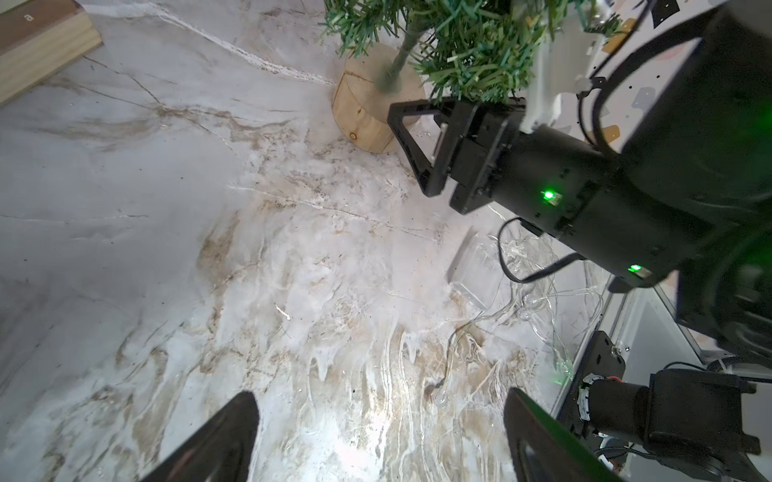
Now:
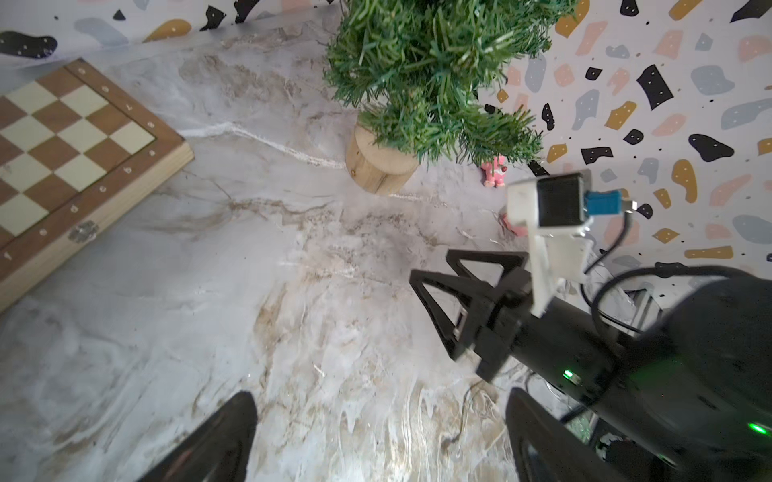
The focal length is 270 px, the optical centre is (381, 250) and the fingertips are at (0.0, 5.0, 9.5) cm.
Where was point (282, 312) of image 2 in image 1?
[233, 245]
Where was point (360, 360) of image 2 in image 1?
[333, 301]
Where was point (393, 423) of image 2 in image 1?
[371, 369]
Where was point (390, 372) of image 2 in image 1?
[367, 315]
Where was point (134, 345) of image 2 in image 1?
[25, 279]
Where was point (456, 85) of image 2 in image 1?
out of view
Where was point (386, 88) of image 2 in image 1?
out of view
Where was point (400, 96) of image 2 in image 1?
out of view
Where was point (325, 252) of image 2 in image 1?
[287, 178]
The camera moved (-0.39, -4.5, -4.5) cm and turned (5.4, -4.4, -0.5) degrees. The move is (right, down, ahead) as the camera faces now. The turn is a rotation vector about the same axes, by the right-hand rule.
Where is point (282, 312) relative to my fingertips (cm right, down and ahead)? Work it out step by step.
Match in image 1: (233, 245)
Lens distortion: small, but non-square pixels can throw off triangulation
Estimated depth ≈ 29.0 cm
Right of the camera ≈ -10.7 cm
Down from the camera ≈ 6.2 cm
From the fingertips = (right, down, depth) − fingertips = (-10.7, 6.2, 29.0) − (0.0, 5.0, 9.5) = (-10.7, 1.2, 19.5) cm
If I closed now, would that point be between the fingertips? no
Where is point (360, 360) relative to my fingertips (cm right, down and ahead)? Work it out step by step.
Match in image 1: (333, 301)
Lens distortion: small, but non-square pixels can throw off triangulation
Estimated depth ≈ 30.3 cm
Right of the camera ≈ -2.3 cm
Down from the camera ≈ 11.5 cm
From the fingertips = (right, down, depth) − fingertips = (-2.3, 11.5, 30.3) − (0.0, 5.0, 9.5) = (-2.3, 6.5, 20.8) cm
If I closed now, would that point be between the fingertips? no
